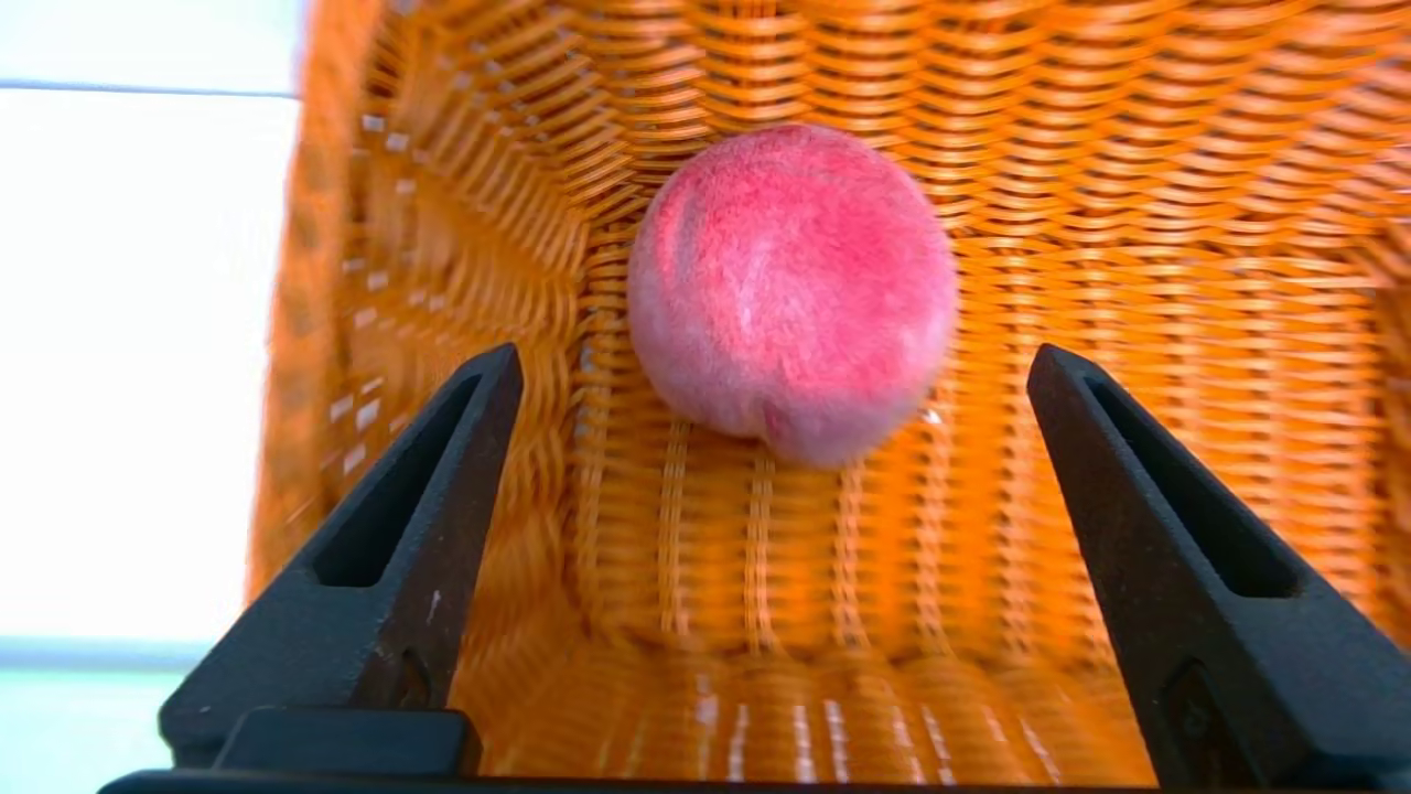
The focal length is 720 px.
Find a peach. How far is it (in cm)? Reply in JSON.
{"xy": [790, 266], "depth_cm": 12.6}
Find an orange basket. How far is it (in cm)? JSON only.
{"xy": [756, 619], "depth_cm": 19.0}
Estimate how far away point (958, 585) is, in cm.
19.1
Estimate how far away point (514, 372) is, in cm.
11.6
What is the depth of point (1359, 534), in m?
0.190
